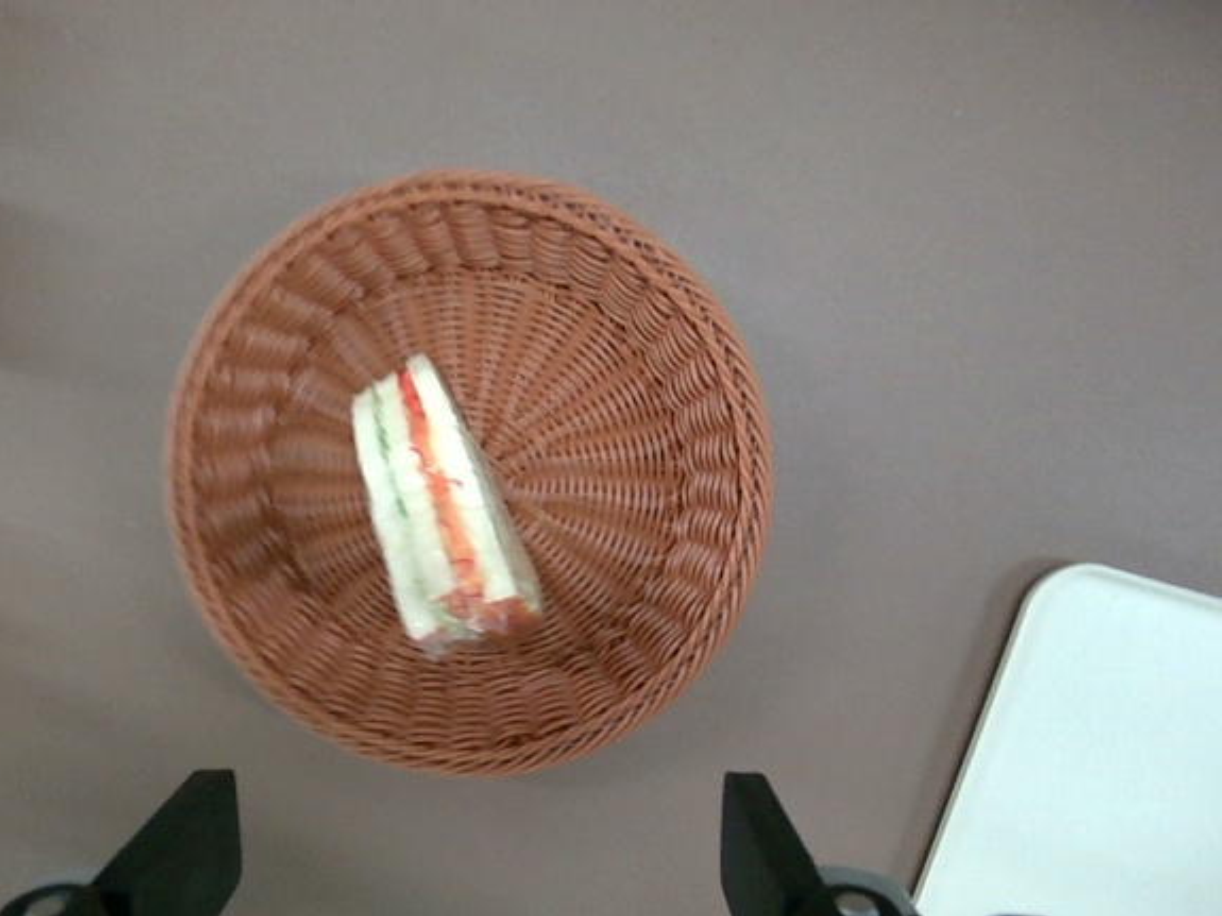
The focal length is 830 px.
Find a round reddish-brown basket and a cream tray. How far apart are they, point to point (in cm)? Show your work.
Round reddish-brown basket: at (659, 426), depth ~ 43.7 cm
Cream tray: at (1106, 789), depth ~ 47.5 cm
Difference in the image plane ~ 33.5 cm
Depth difference = 47.5 - 43.7 = 3.8 cm
Distance = sqrt(difference in the image plane**2 + depth difference**2) = sqrt(33.5**2 + 3.8**2) = 33.7 cm
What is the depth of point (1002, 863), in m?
0.481
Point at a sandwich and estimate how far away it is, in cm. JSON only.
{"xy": [436, 511], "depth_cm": 35.1}
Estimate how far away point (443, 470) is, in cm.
36.3
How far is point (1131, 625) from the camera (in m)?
0.462
